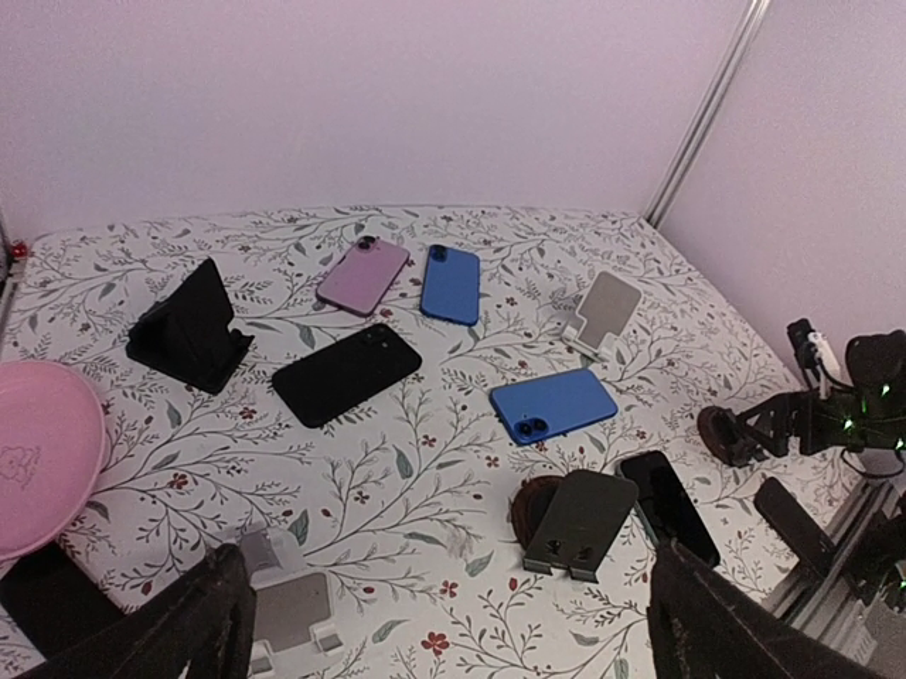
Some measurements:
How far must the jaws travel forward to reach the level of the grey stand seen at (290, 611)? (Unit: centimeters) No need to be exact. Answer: About 8 centimeters.
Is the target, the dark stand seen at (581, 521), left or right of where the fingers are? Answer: Right.
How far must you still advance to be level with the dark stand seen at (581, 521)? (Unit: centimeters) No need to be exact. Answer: About 19 centimeters.
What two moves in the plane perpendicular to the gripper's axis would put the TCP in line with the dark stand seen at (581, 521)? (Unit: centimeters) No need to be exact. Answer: 10 centimeters right / 20 centimeters down.
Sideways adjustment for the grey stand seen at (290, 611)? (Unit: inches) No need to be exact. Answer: 4 inches left.
